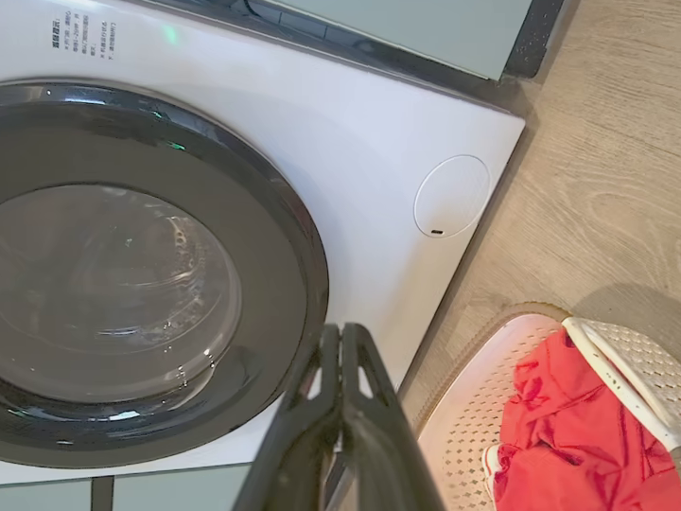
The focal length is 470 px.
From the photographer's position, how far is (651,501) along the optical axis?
0.367m

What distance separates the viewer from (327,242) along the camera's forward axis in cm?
55.8

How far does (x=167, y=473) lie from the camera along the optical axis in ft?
2.267

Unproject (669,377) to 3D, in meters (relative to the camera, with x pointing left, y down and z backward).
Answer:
(-0.255, 0.094, -0.360)

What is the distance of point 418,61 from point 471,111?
0.083 m

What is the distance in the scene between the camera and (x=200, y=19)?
0.410 metres

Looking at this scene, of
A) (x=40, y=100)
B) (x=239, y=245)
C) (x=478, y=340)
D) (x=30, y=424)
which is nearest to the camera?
(x=40, y=100)

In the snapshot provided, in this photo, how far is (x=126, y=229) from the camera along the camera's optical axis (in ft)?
1.622

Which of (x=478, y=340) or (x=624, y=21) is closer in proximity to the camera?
(x=478, y=340)

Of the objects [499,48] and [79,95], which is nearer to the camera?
[79,95]

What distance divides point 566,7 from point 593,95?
12.0 cm

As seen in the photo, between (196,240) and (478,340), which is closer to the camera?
(478,340)

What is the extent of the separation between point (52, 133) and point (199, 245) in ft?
0.598

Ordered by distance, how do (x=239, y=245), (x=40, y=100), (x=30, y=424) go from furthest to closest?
(x=30, y=424) → (x=239, y=245) → (x=40, y=100)

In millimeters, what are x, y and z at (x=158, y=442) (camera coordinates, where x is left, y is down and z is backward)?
(238, 243, -602)

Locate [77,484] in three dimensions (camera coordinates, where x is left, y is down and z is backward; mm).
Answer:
(370, 322, -640)

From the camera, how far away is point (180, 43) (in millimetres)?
409

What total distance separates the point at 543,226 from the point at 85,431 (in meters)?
0.622

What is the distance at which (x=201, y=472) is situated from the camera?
2.354 feet

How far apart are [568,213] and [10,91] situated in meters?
0.558

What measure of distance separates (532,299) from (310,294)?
0.890 feet

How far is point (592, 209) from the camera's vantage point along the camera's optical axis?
0.516 meters

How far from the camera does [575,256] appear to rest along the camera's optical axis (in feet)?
1.737
